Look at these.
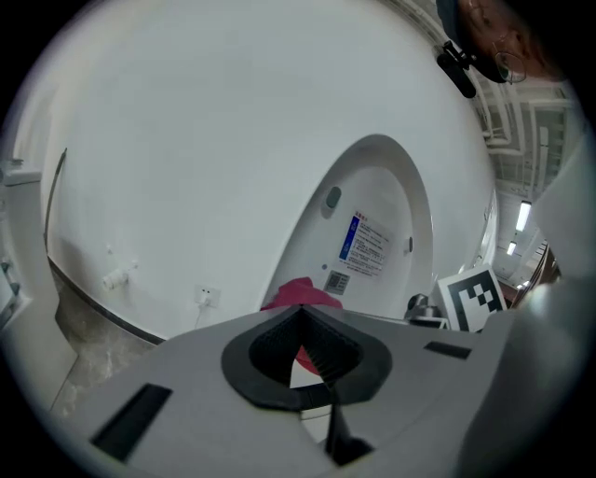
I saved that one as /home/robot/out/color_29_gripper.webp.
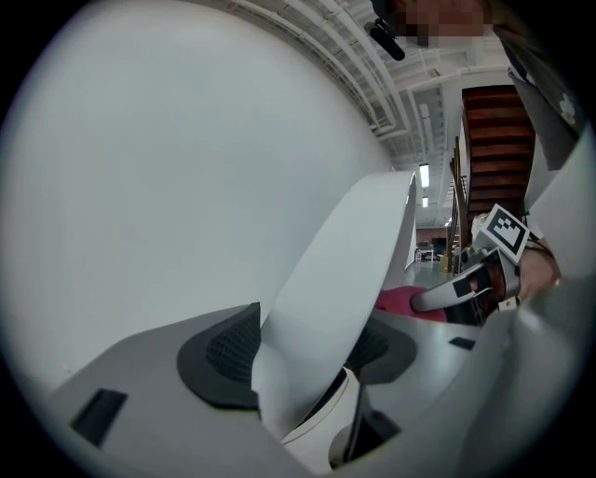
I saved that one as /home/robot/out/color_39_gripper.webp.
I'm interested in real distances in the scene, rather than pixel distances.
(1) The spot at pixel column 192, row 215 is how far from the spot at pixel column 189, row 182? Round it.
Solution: ~10 cm
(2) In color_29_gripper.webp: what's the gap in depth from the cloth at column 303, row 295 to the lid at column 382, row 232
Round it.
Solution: ~11 cm
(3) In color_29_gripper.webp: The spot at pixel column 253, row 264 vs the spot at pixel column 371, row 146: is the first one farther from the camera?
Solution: yes
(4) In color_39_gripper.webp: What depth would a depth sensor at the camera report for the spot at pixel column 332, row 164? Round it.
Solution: ~81 cm
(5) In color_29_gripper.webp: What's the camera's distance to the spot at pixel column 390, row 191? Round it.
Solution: ~27 cm
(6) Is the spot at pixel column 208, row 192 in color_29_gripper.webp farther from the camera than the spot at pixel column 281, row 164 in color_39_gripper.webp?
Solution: no
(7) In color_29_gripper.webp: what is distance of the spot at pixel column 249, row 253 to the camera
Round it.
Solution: ~40 cm
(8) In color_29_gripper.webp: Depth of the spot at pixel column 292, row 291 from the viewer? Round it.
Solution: ~17 cm
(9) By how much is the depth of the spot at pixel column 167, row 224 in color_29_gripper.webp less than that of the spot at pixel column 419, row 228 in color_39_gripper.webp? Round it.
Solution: 528 cm
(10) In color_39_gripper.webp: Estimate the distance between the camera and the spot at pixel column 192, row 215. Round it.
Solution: ~35 cm
